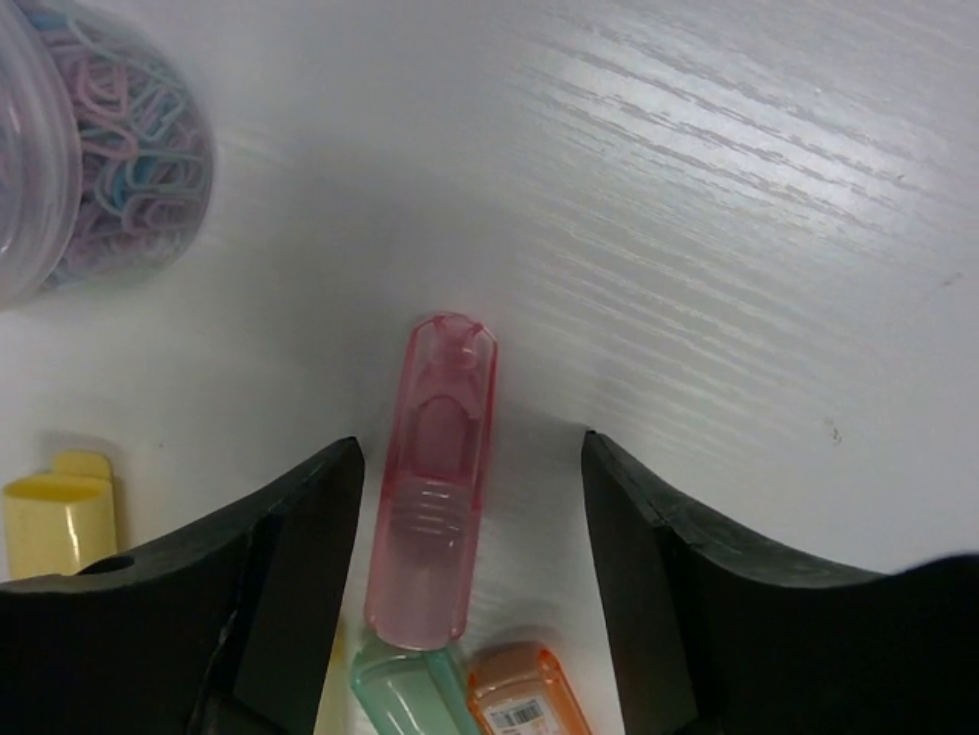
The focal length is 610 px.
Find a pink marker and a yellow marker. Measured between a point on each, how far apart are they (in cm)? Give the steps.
Pink marker: pixel (430, 512), depth ≈ 14.4 cm
Yellow marker: pixel (58, 513), depth ≈ 14.6 cm
Difference in the image plane ≈ 9.1 cm
Depth difference = 14.6 - 14.4 = 0.2 cm
Distance = √(difference in the image plane² + depth difference²) = √(9.1² + 0.2²) = 9.1 cm
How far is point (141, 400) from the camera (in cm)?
15.3
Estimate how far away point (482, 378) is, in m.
0.141
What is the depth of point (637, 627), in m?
0.094
